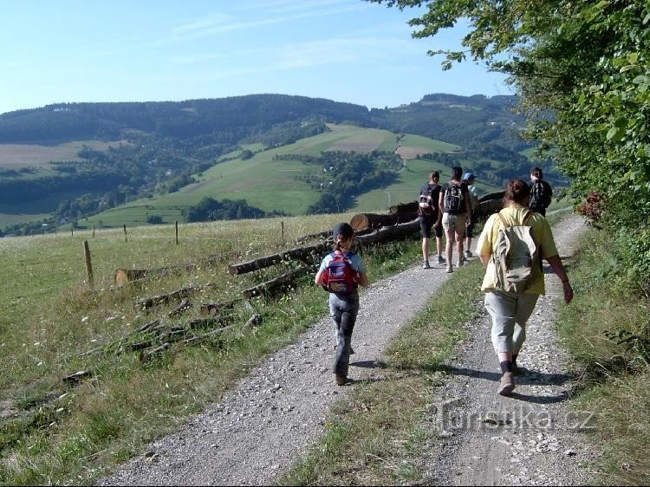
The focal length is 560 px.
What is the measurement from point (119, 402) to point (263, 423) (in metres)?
2.42

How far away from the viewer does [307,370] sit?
6922mm

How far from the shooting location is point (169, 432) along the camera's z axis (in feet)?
18.2

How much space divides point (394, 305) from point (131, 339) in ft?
15.5

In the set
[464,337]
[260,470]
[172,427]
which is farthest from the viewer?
[464,337]

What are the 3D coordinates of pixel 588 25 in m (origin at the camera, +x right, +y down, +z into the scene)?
(3.74, -3.10, 7.94)

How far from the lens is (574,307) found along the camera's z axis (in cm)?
809

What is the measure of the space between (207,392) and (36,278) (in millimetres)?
16154

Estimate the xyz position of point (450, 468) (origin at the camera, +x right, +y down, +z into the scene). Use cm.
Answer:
(94, 170, 421)

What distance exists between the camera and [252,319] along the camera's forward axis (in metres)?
9.28

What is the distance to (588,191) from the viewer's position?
946 centimetres

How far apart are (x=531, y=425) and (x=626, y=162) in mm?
2815

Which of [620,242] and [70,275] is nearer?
[620,242]

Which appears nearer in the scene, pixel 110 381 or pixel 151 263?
pixel 110 381

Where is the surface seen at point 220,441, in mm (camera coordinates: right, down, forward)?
(-970, 1839, 5180)

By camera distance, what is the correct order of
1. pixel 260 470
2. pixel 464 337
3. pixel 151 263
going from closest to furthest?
pixel 260 470 < pixel 464 337 < pixel 151 263

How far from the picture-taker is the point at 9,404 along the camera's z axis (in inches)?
348

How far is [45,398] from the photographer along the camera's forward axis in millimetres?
8750

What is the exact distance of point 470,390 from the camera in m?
5.62

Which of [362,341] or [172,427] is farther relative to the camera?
[362,341]

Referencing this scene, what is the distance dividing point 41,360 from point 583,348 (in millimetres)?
9409

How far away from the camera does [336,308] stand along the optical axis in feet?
20.7

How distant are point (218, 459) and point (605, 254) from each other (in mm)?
7667
